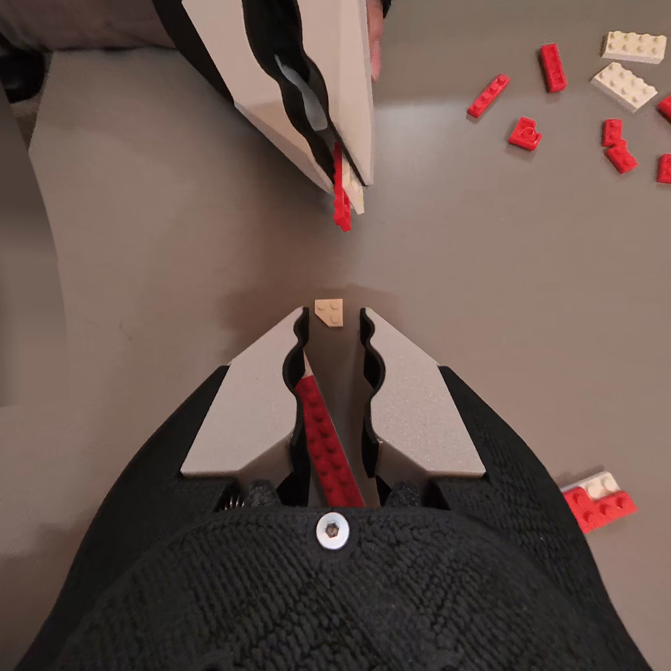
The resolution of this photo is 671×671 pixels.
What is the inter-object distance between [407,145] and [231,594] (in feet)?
0.716

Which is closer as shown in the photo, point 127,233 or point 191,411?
point 191,411

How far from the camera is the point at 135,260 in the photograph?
181 mm

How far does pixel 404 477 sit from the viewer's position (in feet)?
0.221

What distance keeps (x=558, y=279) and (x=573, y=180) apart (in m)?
0.062

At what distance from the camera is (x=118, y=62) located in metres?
0.215

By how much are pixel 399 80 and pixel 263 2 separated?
107mm

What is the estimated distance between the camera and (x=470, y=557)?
47 mm

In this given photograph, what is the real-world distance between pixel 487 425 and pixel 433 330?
0.286 feet

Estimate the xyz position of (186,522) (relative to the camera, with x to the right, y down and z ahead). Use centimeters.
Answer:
(-2.9, 3.7, 5.5)

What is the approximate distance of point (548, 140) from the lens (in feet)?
0.557

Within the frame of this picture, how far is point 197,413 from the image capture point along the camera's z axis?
78mm

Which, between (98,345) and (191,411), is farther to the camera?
(98,345)

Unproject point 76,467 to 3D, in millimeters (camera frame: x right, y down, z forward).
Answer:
(-146, 75, 159)

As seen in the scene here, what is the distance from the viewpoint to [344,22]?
0.096 meters

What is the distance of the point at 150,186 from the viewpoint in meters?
0.191

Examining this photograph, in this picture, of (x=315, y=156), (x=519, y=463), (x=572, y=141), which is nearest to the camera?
(x=519, y=463)

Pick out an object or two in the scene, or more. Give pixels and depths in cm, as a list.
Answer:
- small tan plate [329, 312]: 16.1 cm
- long red plate [326, 446]: 14.2 cm
